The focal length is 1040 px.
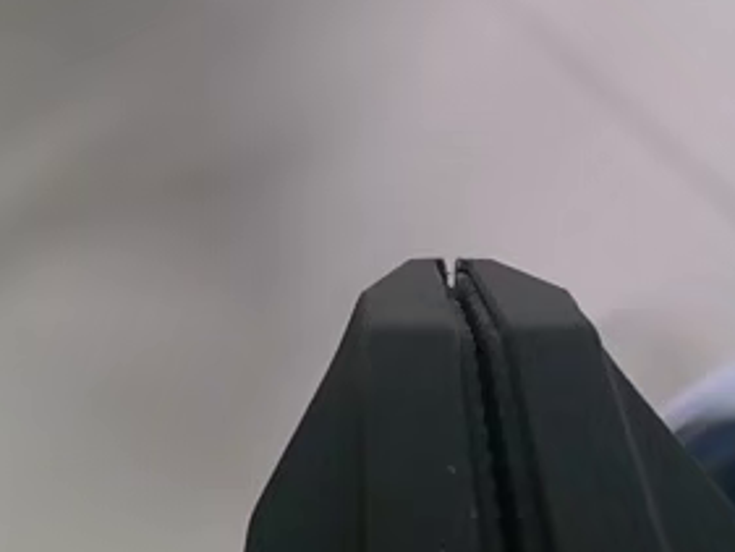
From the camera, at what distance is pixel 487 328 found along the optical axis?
0.256 ft

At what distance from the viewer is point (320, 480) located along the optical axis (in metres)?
0.068

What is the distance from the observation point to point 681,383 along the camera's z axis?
0.565 feet

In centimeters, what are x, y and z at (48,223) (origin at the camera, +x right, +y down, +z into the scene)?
(-5.3, -0.9, 17.1)

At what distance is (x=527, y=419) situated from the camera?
0.226ft

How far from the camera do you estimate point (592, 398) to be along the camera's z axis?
72mm

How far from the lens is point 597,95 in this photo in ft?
0.698

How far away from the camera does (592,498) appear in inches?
2.53

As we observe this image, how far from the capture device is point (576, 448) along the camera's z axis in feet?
0.220

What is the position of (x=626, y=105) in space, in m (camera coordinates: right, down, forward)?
(0.053, -0.035, 0.212)

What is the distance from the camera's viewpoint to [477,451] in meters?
0.068

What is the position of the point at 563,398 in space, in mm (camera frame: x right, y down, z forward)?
(13, 8, 71)
